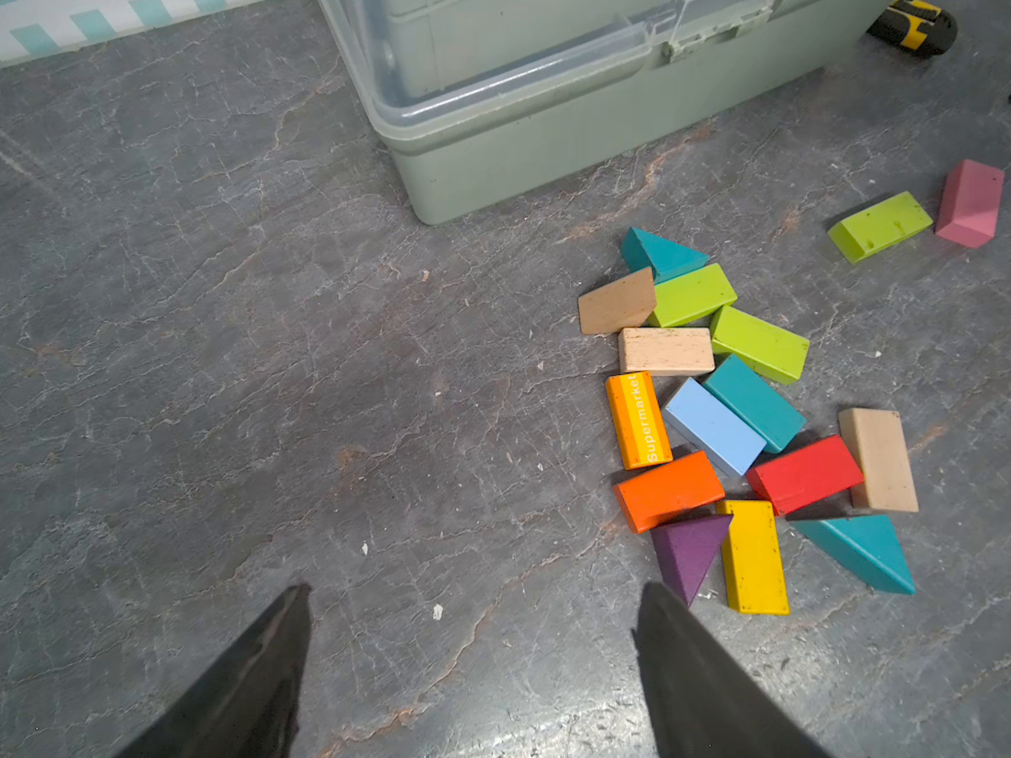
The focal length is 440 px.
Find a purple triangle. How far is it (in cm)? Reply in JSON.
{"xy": [684, 542], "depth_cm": 25.3}
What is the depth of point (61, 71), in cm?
42.9
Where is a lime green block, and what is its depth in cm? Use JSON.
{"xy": [767, 346], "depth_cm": 30.0}
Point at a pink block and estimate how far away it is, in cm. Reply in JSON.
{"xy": [976, 183], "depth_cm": 33.0}
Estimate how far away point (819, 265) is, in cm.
33.3
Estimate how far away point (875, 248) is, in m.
0.32
